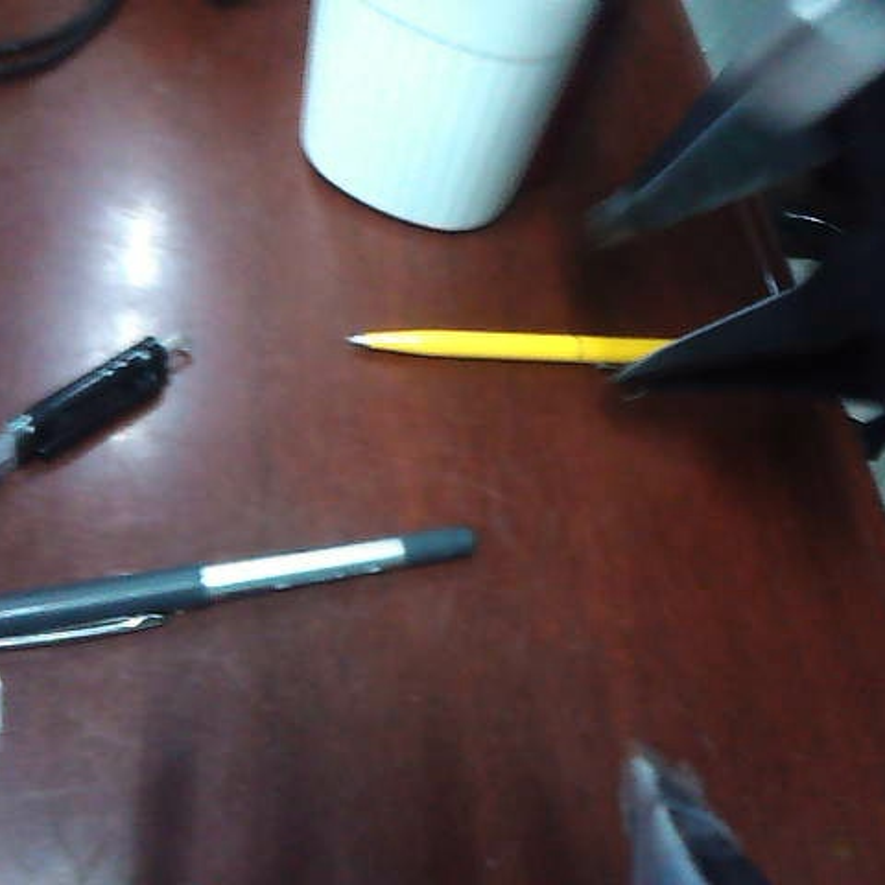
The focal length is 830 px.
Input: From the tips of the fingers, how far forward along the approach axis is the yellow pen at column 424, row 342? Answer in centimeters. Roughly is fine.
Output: 20 cm.
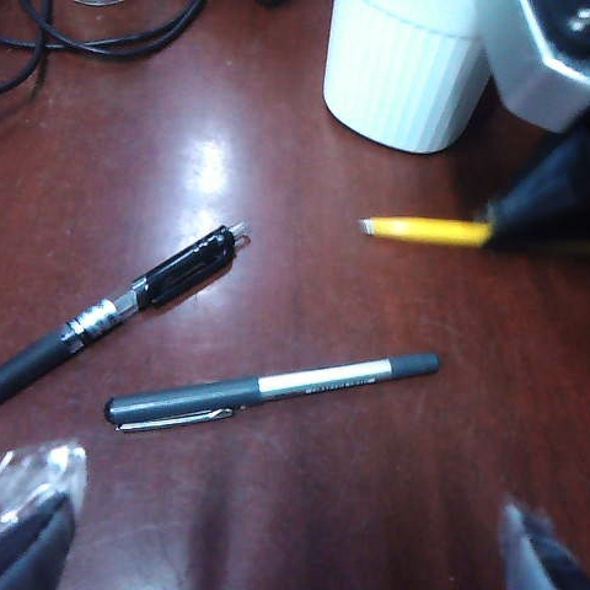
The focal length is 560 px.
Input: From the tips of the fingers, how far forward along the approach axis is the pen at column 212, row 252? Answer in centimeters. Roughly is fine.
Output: 17 cm.
